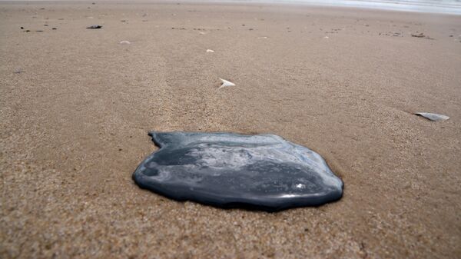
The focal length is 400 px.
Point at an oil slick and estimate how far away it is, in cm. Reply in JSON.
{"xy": [237, 171], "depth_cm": 26.0}
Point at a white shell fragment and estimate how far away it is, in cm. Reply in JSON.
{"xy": [432, 116], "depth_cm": 38.1}
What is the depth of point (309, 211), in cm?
24.6
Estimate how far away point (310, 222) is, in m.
0.24
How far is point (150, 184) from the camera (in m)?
0.26
